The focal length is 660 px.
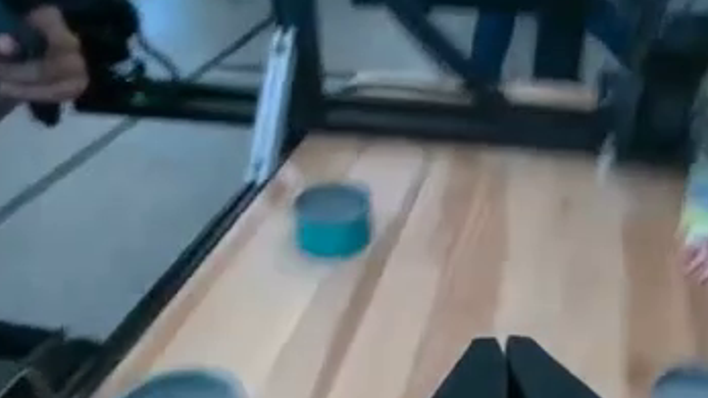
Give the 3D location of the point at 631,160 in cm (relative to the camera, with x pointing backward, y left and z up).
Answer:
(-62.0, -26.9, 3.8)

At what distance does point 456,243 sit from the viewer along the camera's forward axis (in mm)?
532

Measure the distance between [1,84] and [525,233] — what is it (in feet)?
1.67

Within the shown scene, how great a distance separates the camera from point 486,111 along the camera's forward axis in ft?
2.19

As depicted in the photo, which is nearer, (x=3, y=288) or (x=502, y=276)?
(x=502, y=276)

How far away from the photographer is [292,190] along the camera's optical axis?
2.053 ft

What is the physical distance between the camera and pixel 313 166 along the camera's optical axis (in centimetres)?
66.7

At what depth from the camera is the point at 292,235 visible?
56.1 cm

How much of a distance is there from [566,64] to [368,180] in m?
0.58

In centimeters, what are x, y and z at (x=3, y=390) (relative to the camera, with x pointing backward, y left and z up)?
(-35.9, 18.1, -10.1)

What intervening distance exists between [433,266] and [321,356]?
0.12m

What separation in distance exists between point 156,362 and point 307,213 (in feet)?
0.52

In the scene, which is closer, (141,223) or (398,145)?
(398,145)

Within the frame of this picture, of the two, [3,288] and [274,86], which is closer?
[274,86]

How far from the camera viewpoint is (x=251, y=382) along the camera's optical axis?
42.0 centimetres

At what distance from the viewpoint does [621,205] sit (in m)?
0.56

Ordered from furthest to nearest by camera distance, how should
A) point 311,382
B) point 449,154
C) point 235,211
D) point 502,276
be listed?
point 449,154 → point 235,211 → point 502,276 → point 311,382

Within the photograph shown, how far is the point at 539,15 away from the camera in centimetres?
103.5

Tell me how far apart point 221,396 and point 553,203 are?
369 mm

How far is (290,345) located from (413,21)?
1.123 feet

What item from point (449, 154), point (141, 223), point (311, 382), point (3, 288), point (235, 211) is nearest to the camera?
point (311, 382)

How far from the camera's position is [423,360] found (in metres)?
0.42

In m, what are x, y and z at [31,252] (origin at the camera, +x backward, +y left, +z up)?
(-2.109, 0.963, -0.166)
